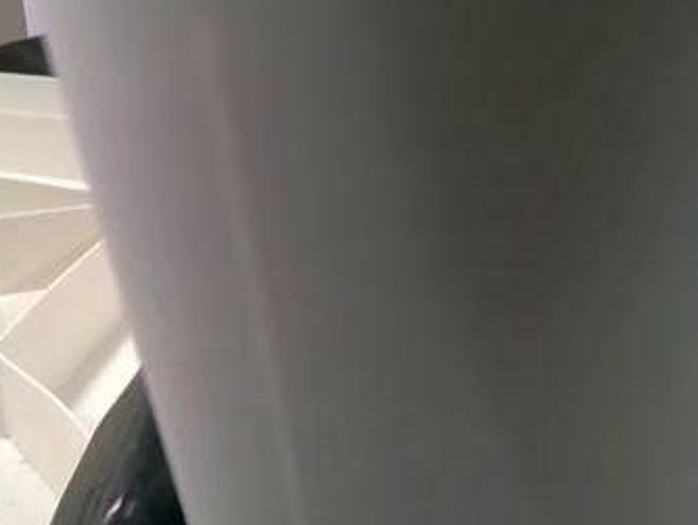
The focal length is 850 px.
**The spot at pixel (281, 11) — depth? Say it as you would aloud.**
Forty-four millimetres

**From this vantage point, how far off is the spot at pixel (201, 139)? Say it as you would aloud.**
Fifty millimetres

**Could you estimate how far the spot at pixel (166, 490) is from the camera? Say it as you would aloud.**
Sixty-six millimetres

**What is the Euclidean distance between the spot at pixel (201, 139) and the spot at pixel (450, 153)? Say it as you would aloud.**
Fifteen millimetres

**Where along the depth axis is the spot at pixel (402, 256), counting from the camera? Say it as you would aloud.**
Fifty millimetres

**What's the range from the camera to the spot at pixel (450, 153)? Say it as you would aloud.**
Forty-six millimetres

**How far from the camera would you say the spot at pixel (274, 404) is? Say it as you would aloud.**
Fifty-eight millimetres

